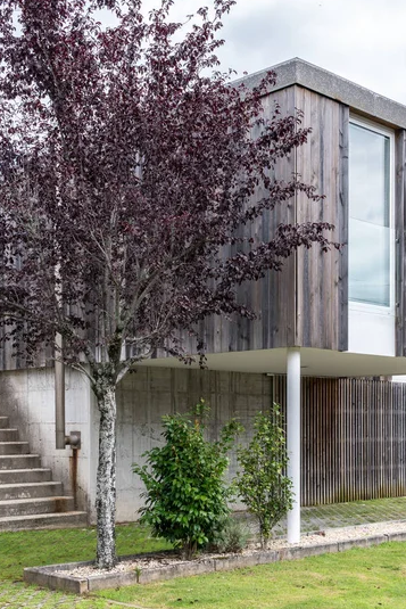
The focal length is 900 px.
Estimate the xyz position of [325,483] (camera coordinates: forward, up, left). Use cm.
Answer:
(1618, -321, -221)

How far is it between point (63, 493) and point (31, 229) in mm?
5727

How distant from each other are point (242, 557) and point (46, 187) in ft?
13.9

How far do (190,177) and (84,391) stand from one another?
5317 millimetres

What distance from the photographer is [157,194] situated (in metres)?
8.94

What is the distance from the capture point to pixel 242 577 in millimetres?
8732

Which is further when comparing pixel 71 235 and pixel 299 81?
pixel 299 81

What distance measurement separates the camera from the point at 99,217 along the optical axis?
28.8ft

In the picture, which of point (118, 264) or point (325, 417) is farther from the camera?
point (325, 417)

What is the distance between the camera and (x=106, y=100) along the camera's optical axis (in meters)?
8.80

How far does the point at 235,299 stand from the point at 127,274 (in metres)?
2.27

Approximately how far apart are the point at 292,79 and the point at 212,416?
6.29 meters

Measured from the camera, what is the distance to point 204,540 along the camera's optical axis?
9.06 metres

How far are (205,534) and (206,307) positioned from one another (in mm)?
2342

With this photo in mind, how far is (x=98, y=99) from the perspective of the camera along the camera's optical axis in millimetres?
8846

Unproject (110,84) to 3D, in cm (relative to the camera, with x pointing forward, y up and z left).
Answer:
(890, 216, 91)

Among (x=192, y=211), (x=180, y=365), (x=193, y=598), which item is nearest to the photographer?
(x=193, y=598)

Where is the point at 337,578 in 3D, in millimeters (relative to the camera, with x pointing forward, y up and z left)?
(8701, -2655, -1300)

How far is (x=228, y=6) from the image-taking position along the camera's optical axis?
9348mm

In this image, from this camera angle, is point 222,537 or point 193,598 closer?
point 193,598

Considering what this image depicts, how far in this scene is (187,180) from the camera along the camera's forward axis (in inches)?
356

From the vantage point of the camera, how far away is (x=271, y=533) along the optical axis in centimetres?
1044

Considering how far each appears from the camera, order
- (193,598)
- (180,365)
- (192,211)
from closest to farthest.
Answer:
(193,598) < (192,211) < (180,365)
